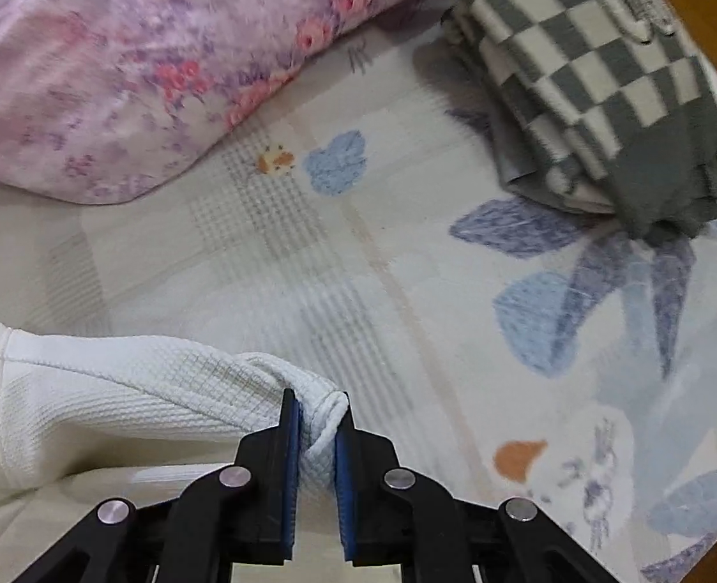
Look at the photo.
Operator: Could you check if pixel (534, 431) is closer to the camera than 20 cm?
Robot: No.
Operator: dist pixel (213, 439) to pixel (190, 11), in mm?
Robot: I'd say 366 mm.
